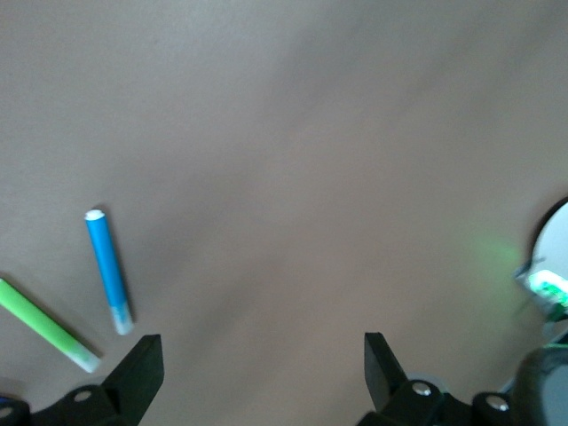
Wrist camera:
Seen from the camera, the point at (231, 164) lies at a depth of 13 inches.
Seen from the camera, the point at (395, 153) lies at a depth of 15 inches.
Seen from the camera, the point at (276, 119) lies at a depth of 13 inches.
